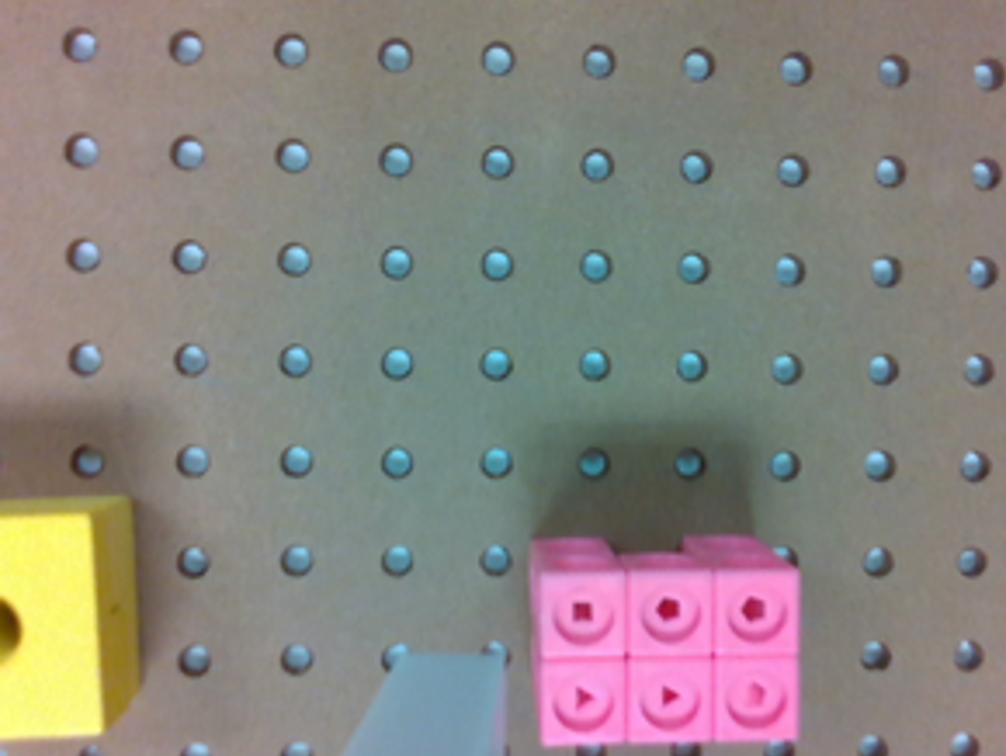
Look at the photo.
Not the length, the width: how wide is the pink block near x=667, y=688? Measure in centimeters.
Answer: 1.8 centimeters.
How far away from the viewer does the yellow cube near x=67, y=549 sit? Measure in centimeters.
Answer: 23.9 centimeters.
